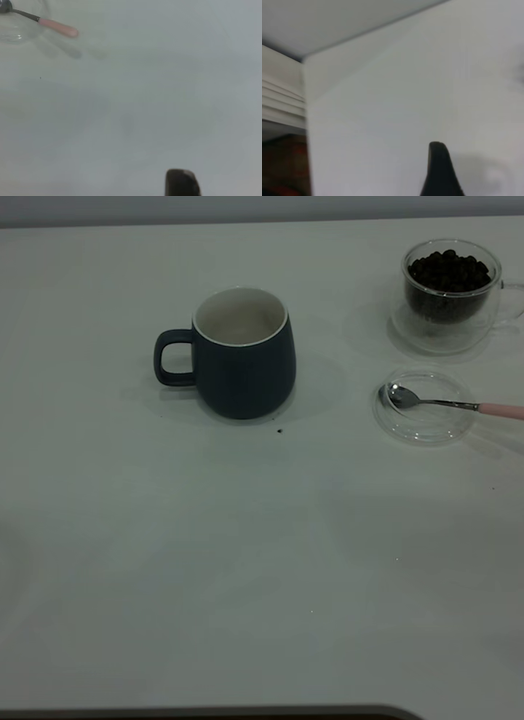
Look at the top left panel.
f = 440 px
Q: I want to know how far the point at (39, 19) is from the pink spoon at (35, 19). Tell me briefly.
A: It comes to 1.2 centimeters.
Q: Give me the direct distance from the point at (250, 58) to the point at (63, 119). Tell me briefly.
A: Around 23.4 centimeters.
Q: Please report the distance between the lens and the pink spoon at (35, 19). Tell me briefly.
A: The depth is 53.2 centimeters.
